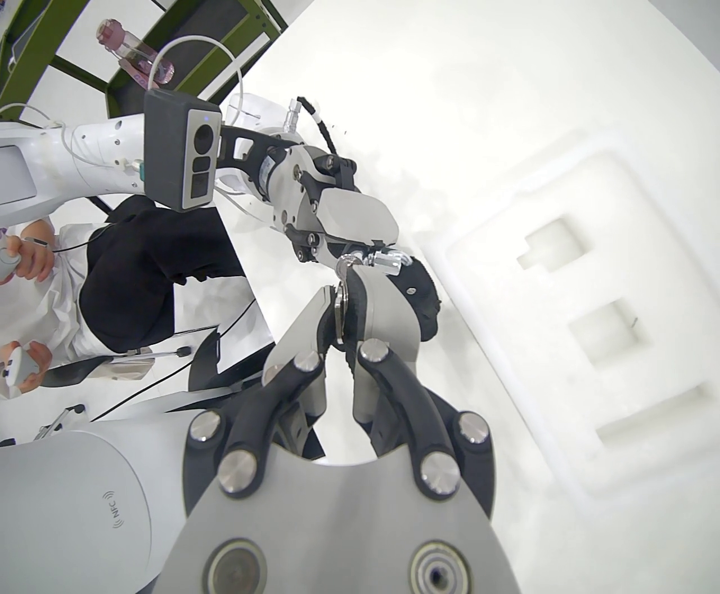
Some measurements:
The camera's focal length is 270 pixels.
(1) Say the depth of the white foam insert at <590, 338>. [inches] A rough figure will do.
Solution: about 9 in
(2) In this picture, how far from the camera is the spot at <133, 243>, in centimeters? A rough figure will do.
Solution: about 54 cm
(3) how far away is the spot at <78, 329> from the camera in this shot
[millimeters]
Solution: about 633 mm
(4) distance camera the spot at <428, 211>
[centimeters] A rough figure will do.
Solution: about 32 cm
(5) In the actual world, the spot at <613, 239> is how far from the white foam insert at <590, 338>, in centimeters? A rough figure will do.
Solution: about 9 cm
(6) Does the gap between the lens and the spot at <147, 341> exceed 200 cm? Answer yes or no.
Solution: no
